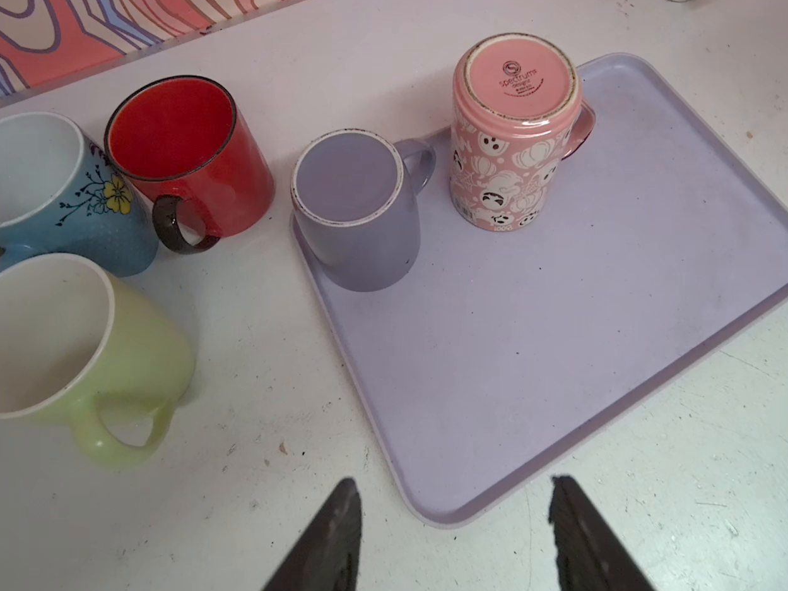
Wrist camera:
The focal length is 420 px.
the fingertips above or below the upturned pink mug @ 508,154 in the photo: below
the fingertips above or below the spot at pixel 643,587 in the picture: above
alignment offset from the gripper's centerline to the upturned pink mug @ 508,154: 1.5 inches to the right / 0.9 inches up
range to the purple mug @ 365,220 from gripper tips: 7.7 inches
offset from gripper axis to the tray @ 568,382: 3.4 inches to the right / 5.0 inches down
